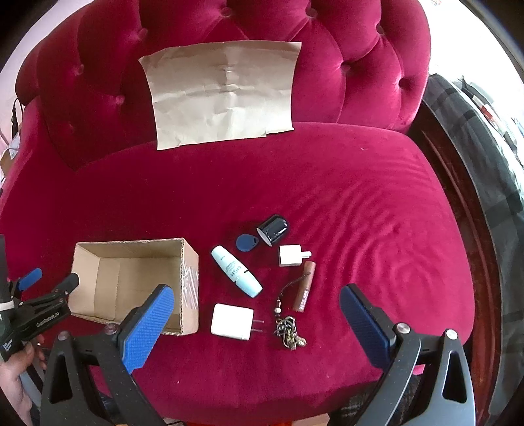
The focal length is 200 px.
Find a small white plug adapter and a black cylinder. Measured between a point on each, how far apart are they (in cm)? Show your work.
Small white plug adapter: pixel (290, 256), depth ~ 27.0 cm
Black cylinder: pixel (273, 228), depth ~ 27.8 cm
Gap in the image plane ~ 4.4 cm
Depth gap = 27.8 - 27.0 = 0.8 cm
Distance = sqrt(gap in the image plane**2 + depth gap**2) = sqrt(4.4**2 + 0.8**2) = 4.5 cm
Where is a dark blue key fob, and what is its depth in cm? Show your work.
Pixel: (246, 243)
Opposite edges: (237, 238), (255, 247)
Span in the image = sqrt((255 - 237)**2 + (247 - 238)**2) = 20 px
Physical span ~ 3.1 cm
Distance = focal length * physical span / span in the image = 200 * 3.1 / 20 = 31.0 cm
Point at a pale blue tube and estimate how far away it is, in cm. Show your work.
Pixel: (236, 271)
Opposite edges: (214, 248), (258, 294)
Span in the image = sqrt((258 - 214)**2 + (294 - 248)**2) = 64 px
Physical span ~ 9.0 cm
Distance = focal length * physical span / span in the image = 200 * 9.0 / 64 = 28.1 cm
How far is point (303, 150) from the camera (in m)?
0.38
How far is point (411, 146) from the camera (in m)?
0.41
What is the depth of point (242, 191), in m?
0.34
